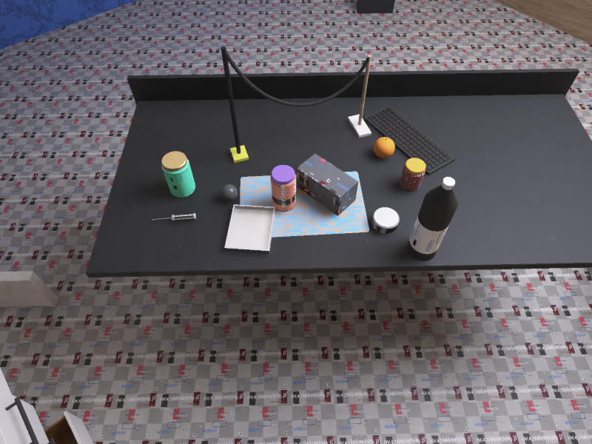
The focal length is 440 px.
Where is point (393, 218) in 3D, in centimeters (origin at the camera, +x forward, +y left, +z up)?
(138.6, -30.6, 1.0)

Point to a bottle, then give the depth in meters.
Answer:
(433, 220), 1.178 meters

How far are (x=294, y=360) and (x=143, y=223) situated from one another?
933 millimetres

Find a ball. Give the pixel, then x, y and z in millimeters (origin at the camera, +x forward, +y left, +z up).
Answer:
(229, 192), at (1434, 218, 95)

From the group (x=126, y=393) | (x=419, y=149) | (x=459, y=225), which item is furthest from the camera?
(x=126, y=393)

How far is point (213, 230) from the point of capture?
4.609ft

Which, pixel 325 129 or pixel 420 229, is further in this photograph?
pixel 325 129

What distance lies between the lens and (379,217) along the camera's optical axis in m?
1.390

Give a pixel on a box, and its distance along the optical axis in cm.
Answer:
[326,184], 139.1 cm

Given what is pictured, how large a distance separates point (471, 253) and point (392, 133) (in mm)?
551

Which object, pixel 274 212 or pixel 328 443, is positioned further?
pixel 328 443

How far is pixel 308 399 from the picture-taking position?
184.4cm

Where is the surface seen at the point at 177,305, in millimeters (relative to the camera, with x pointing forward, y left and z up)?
(2101, 567, -401)

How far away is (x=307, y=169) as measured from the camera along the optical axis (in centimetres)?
143.2

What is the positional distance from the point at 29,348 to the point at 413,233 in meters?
1.770

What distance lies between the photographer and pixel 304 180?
1.446m

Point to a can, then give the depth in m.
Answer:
[385,220], 1.383 m

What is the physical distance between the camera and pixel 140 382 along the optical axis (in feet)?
6.189

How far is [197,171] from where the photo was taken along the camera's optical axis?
1.559 meters

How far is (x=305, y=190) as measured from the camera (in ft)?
4.854

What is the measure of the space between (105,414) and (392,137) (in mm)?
1600
